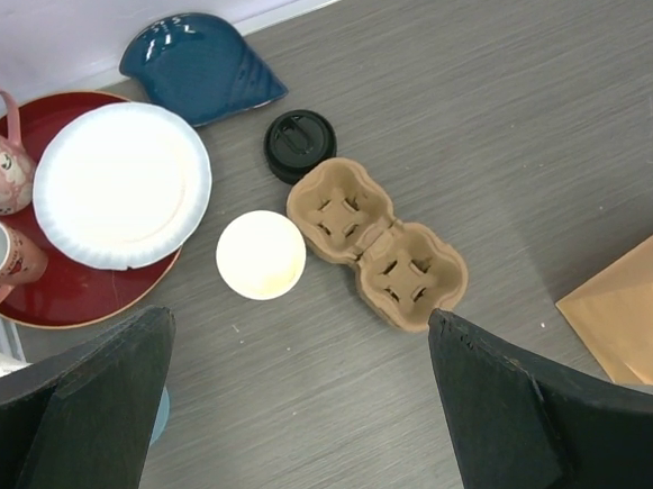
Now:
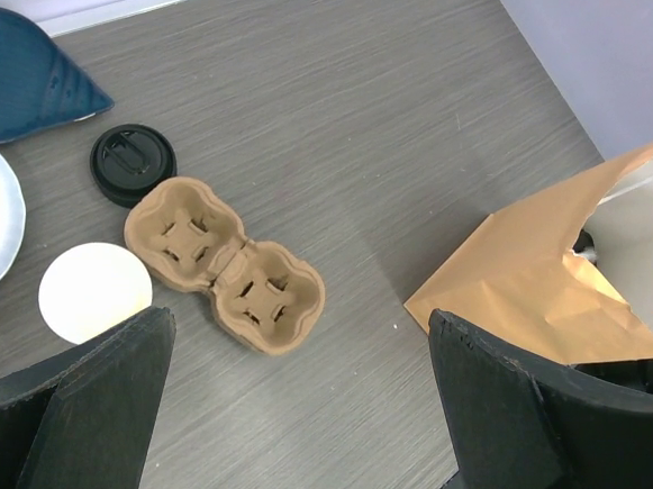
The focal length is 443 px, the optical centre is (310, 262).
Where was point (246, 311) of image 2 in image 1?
[387, 288]
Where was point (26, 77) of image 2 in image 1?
[221, 70]
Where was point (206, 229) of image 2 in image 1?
[357, 208]
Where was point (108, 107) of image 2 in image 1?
[282, 95]
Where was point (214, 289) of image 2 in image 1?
[359, 263]
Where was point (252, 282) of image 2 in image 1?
[396, 261]
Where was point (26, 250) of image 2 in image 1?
[209, 215]
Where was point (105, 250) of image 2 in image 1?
[269, 218]
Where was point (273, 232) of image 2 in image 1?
[422, 215]
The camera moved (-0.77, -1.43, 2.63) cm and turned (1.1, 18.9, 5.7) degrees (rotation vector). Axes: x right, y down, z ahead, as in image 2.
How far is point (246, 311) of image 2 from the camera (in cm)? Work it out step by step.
Same point in image 1: (387, 288)
Lens distortion: small
With the camera's turn undone = (387, 288) rotated by (-1.1, -18.9, -5.7) degrees = (242, 296)
Parallax in y = 296 - 311 = -15 px
Pixels from centre = 296 - 262 = 34 px
Depth = (focal length * move down - pixels from centre * move ahead) / parallax = (443 * (-1.43) - 34 * 2.63) / (-15) = (-633.49 - 89.42) / (-15) = -722.91 / (-15) = 48.2 cm
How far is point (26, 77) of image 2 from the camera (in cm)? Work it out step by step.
Same point in image 1: (221, 70)
Lens distortion: small
With the camera's turn undone = (221, 70) rotated by (-1.1, -18.9, -5.7) degrees = (31, 73)
Parallax in x = 31 - 26 = 5 px, too small to triangulate
Depth: about 47.8 cm
